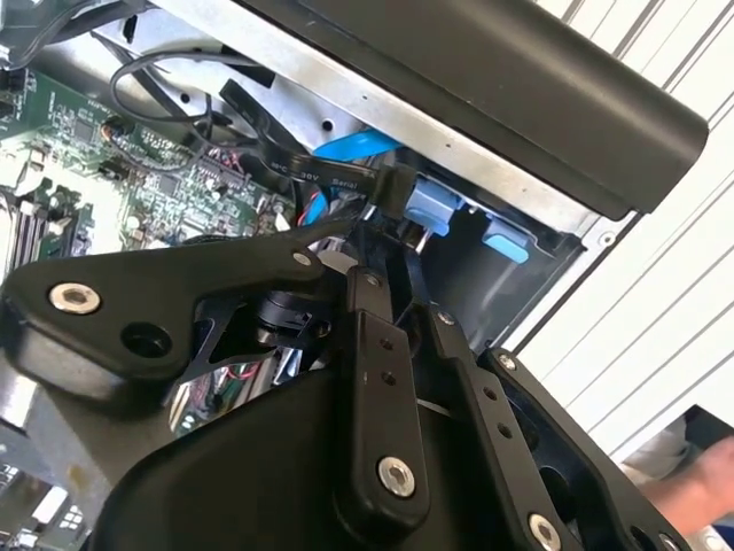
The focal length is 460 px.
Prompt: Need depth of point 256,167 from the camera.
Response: Approximately 30.0 centimetres

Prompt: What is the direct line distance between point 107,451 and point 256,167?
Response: Approximately 25.8 centimetres

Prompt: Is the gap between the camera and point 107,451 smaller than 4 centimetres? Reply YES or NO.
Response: NO

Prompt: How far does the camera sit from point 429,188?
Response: Approximately 15.5 centimetres

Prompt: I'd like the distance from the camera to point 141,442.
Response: Approximately 6.6 centimetres

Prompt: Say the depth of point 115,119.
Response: Approximately 28.4 centimetres

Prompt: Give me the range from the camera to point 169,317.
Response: Approximately 7.5 centimetres

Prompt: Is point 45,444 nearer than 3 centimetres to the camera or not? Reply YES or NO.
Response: NO

